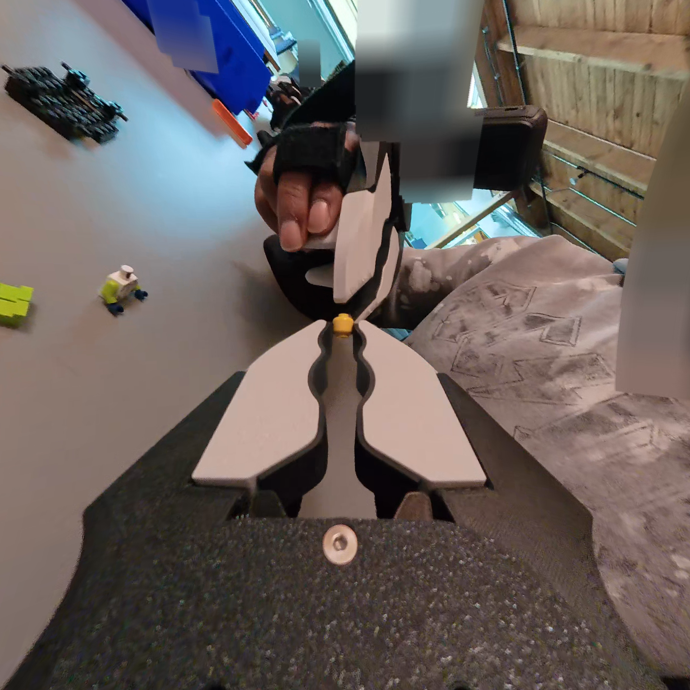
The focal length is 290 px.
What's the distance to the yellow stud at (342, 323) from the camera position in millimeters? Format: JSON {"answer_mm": 134}
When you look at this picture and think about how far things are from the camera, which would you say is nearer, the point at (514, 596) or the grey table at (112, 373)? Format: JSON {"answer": "point at (514, 596)"}
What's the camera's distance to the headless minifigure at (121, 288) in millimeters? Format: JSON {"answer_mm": 149}
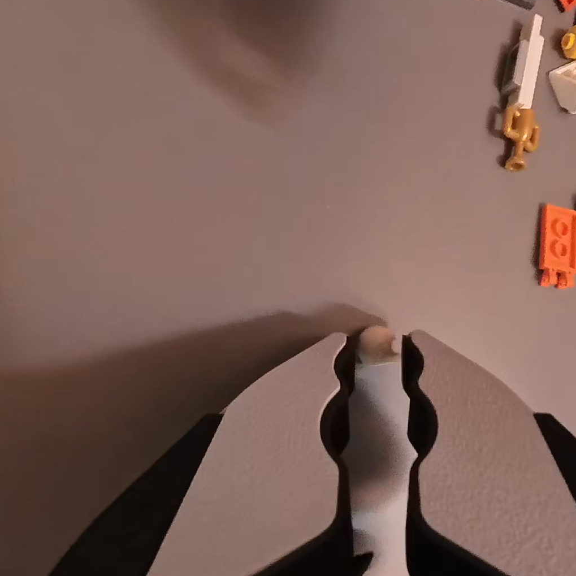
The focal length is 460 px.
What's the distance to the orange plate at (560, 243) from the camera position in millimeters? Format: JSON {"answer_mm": 160}
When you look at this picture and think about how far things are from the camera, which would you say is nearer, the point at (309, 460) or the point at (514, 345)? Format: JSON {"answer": "point at (309, 460)"}
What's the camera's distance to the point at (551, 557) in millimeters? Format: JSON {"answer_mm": 54}
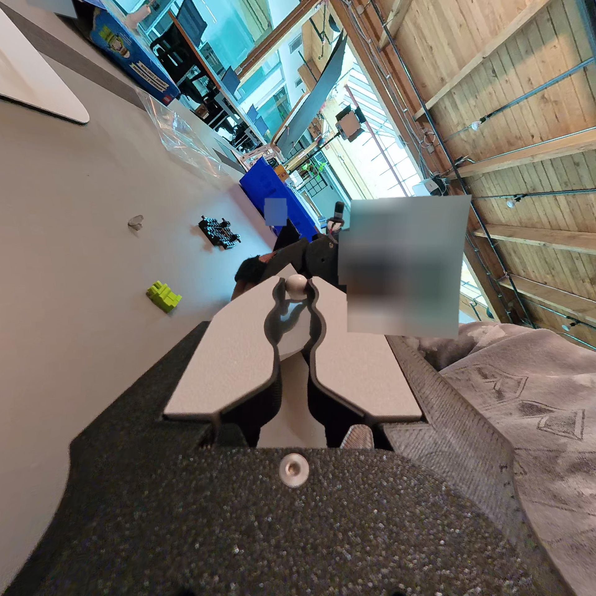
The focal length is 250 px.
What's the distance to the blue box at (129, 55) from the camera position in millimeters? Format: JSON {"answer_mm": 391}
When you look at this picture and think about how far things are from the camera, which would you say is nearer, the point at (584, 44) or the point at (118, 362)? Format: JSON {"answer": "point at (118, 362)"}
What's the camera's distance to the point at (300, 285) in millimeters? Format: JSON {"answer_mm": 133}
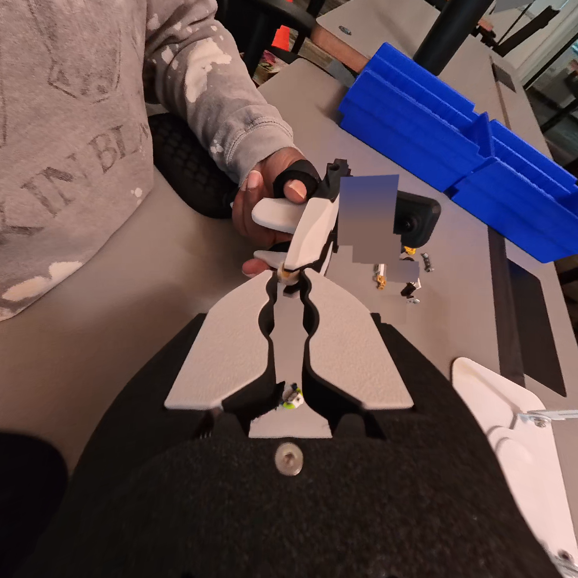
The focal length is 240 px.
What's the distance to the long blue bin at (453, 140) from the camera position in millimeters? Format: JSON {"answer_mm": 442}
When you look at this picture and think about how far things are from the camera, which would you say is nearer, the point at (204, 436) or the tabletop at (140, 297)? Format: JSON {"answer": "point at (204, 436)"}
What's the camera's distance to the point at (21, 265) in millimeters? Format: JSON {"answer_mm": 188}
